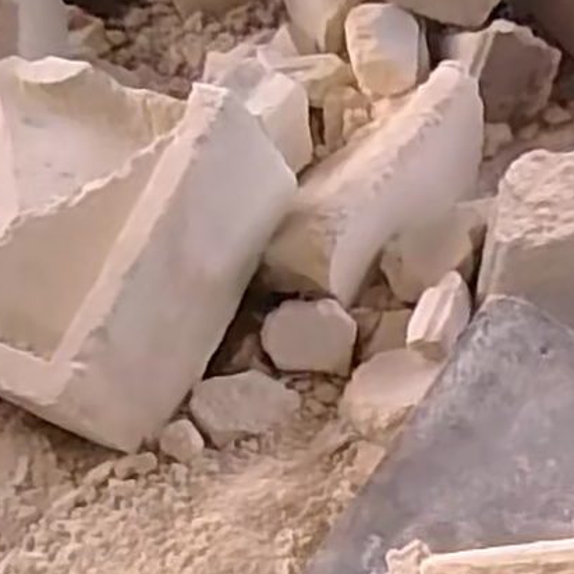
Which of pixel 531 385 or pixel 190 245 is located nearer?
pixel 531 385

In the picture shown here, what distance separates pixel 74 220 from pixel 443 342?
21.7cm

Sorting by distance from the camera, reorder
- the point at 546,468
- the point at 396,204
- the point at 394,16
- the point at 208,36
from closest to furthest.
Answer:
1. the point at 546,468
2. the point at 396,204
3. the point at 394,16
4. the point at 208,36

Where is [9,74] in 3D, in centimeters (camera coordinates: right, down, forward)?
(-17.1, -13.0, 64.8)

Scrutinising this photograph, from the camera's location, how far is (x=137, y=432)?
1.835 ft

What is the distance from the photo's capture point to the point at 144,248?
53.8 centimetres

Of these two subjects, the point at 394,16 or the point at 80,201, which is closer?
the point at 80,201

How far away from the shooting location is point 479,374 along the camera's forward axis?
1.702 feet

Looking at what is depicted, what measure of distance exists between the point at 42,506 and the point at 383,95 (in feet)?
1.145

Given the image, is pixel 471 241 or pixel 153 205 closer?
pixel 153 205

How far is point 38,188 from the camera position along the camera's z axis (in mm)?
601

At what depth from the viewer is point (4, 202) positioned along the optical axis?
2.006 feet

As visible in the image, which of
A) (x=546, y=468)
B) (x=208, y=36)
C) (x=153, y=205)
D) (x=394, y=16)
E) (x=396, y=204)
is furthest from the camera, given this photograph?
(x=208, y=36)

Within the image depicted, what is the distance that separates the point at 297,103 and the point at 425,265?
0.147m

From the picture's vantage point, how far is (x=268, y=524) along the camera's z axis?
0.515 meters

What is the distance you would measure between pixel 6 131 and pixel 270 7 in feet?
0.991

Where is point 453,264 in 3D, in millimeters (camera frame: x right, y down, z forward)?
(99, -13, 619)

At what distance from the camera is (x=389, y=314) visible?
0.613 meters

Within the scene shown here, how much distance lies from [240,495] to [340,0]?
0.395m

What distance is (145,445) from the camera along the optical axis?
56.5cm

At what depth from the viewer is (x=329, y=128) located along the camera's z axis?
72.2 cm

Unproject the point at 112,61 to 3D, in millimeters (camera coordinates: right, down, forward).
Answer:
(-137, -176, 829)

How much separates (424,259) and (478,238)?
0.113ft
